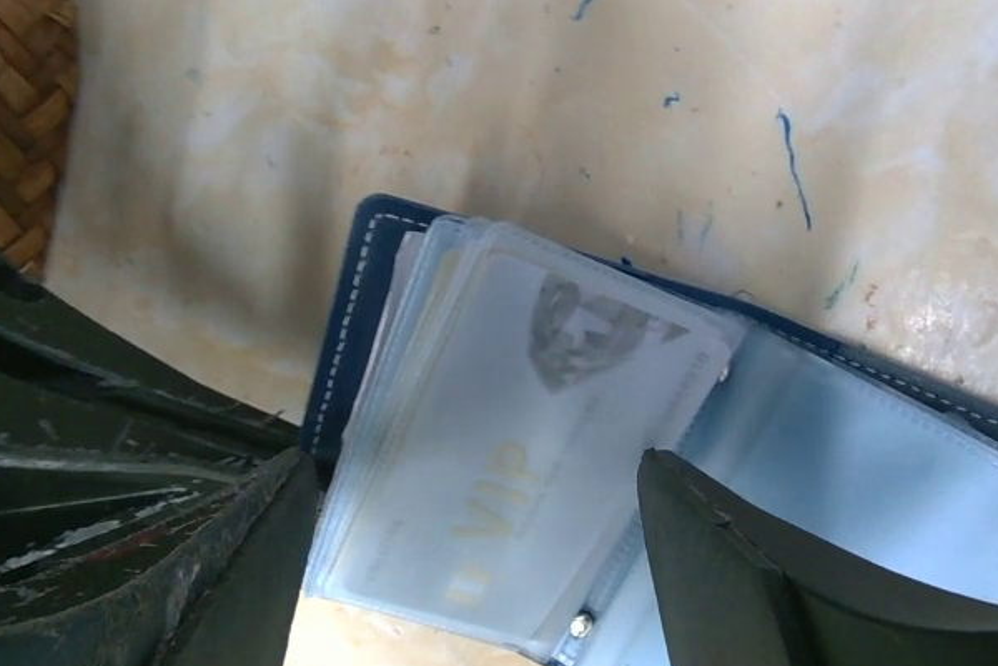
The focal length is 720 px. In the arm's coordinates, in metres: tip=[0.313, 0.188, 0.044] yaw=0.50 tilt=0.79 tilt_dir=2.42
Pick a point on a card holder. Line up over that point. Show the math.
Card holder: at (927, 478)
Going straight down, the gripper lands at: (480, 461)
Gap right in the image ≈ 0.085 m
Gap up in the image ≈ 0.001 m
Image right, in the arm's axes = (cos(yaw), sin(yaw)) = (cos(0.50), sin(0.50)) = (0.878, 0.479)
Image up, in the arm's axes = (-sin(yaw), cos(yaw)) = (-0.479, 0.878)
Move = gap right × image right + gap up × image up = 0.085 × (0.878, 0.479) + 0.001 × (-0.479, 0.878) = (0.074, 0.042) m
New position = tip + move = (0.313, 0.188) + (0.074, 0.042) = (0.387, 0.230) m
Distance to move = √(0.074² + 0.042²) = 0.085 m
Lined up already (within 0.02 m)? 0.085 ≥ 0.02, so no
